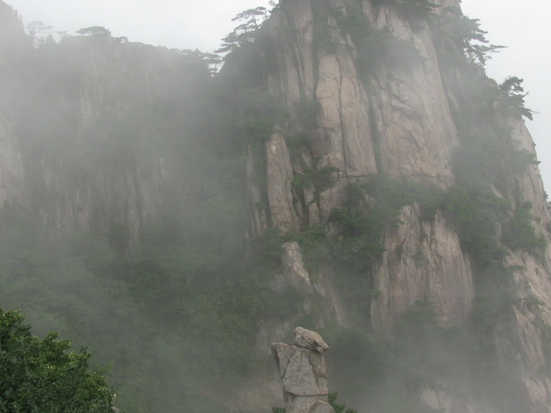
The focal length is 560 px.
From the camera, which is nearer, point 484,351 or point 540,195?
point 484,351

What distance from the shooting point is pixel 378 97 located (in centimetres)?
3490

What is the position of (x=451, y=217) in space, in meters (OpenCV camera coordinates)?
(10.42, 0.66, 32.55)

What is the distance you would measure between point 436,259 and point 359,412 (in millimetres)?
9288

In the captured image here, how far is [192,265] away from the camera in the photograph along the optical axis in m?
32.7

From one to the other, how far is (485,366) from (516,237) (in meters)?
8.40

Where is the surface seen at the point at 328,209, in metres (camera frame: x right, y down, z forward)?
(3.15, 0.15, 32.89)

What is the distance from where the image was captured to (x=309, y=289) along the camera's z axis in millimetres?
30500

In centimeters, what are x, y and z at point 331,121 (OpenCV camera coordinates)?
(344, -523, 3403)

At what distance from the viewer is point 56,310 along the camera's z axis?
1156 inches

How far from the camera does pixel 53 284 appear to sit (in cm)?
3088

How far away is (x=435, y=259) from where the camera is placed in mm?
31449

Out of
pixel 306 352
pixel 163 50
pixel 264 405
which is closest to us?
pixel 306 352

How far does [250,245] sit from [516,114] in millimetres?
21758

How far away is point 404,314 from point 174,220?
602 inches

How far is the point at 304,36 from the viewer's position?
119 feet

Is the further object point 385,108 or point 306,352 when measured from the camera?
point 385,108

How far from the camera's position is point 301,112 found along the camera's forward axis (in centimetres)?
3491

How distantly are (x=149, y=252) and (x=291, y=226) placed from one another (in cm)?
888

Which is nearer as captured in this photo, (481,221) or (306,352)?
(306,352)

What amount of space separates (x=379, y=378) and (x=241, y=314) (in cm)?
813

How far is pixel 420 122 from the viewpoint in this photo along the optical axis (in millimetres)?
34476

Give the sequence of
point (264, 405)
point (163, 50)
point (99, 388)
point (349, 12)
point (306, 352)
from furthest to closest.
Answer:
point (163, 50) → point (349, 12) → point (264, 405) → point (306, 352) → point (99, 388)
